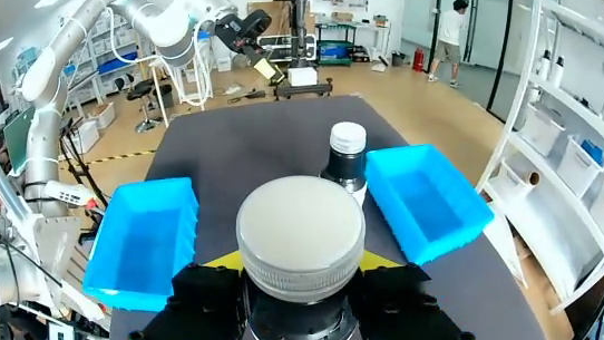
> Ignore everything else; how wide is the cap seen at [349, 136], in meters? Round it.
The true width of the cap seen at [349, 136] is 0.04 meters.
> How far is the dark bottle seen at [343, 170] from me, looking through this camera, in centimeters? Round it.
The distance from the camera to the dark bottle seen at [343, 170] is 27 centimeters.
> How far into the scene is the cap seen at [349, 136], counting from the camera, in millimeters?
The distance from the camera to the cap seen at [349, 136] is 252 millimeters.
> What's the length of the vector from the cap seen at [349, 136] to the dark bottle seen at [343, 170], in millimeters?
A straight line from the cap seen at [349, 136] to the dark bottle seen at [343, 170] would be 42 millimeters long.
